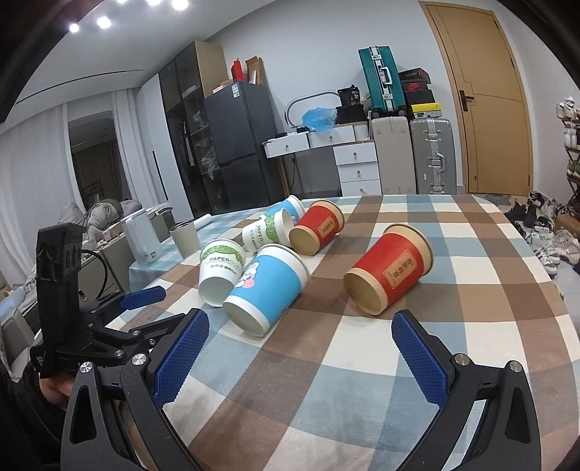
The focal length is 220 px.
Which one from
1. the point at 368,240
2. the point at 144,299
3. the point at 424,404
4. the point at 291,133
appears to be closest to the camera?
the point at 424,404

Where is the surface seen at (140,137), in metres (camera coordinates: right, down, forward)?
(-2.590, -1.835, 2.598)

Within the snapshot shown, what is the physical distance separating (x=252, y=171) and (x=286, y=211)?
198.5 centimetres

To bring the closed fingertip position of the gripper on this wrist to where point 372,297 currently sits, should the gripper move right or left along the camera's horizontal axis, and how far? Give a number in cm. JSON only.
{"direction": "right", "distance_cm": 7.1}

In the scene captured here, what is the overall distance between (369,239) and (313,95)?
226.3 cm

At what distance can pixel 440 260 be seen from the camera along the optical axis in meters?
0.276

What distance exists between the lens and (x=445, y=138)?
1.406m

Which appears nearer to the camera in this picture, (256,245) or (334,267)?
(334,267)

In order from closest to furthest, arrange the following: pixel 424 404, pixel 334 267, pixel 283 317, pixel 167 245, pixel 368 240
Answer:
pixel 424 404, pixel 283 317, pixel 334 267, pixel 368 240, pixel 167 245

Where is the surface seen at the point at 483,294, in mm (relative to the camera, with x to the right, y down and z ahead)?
(218, 53, 192)

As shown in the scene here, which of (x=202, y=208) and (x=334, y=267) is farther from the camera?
(x=202, y=208)

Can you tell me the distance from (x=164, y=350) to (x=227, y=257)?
248 millimetres

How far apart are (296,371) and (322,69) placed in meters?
2.577

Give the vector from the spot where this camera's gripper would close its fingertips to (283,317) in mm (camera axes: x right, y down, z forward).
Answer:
(-20, 44, 126)

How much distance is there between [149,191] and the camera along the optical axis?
2.899 meters

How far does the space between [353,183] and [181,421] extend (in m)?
2.146

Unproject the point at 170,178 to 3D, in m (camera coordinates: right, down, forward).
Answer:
(-1.968, -1.096, 2.864)

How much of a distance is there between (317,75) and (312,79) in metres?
0.068

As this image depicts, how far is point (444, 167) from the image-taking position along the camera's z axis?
1526 millimetres

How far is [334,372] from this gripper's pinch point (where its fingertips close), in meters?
0.089

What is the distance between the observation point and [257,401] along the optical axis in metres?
0.158

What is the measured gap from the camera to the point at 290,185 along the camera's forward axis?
102.87 inches

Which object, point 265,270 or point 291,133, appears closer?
point 265,270

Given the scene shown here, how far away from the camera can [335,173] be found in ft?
7.588

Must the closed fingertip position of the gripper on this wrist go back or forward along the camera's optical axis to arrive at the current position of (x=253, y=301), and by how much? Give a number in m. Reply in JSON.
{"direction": "forward", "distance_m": 0.081}

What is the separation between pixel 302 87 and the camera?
1957 millimetres

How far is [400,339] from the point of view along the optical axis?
96 mm
